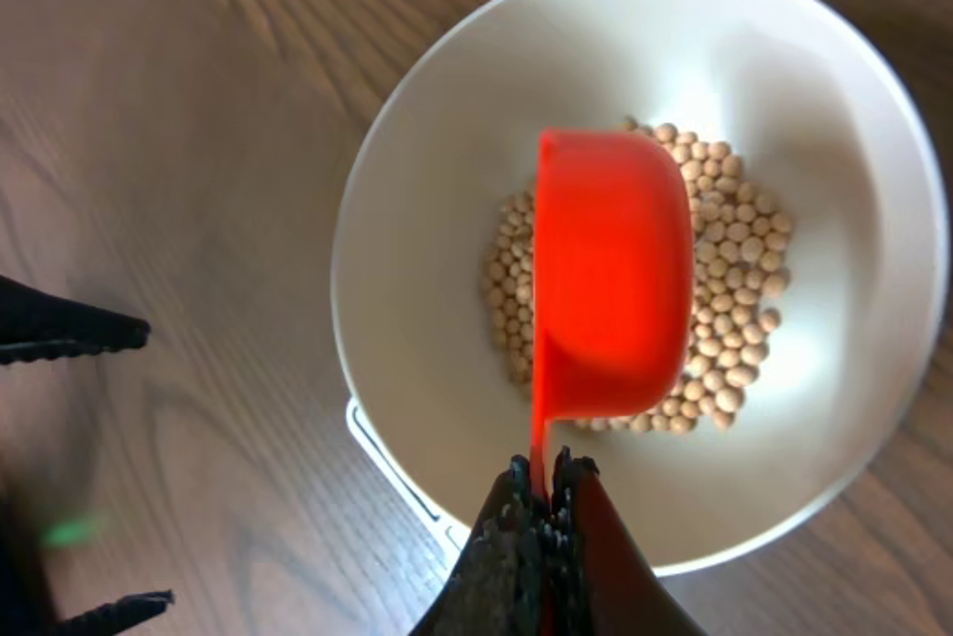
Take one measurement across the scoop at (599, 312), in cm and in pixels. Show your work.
Real size ≈ 2.7 cm
Edges: (536, 312), (690, 314)
Size in the image = sqrt((690 - 536)^2 + (314 - 312)^2) = 154 px
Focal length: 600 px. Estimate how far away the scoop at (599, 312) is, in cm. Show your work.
Distance from the camera = focal length * real size / size in the image = 600 * 2.7 / 154 = 10.5 cm
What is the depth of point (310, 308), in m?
0.33
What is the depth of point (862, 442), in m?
0.13
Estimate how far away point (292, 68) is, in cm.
35.3
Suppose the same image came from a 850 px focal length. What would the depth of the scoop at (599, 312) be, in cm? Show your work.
Distance from the camera = focal length * real size / size in the image = 850 * 2.7 / 154 = 14.9 cm
